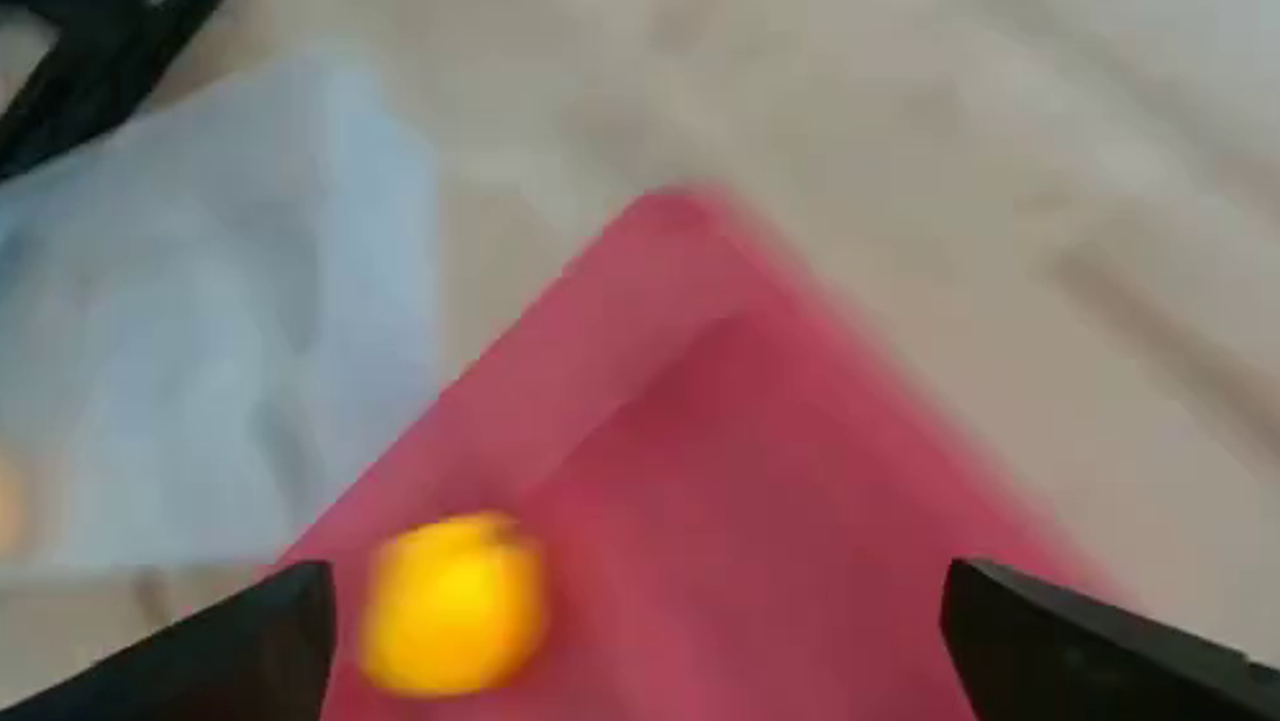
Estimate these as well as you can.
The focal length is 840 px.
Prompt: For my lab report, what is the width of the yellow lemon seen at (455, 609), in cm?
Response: about 5.6 centimeters

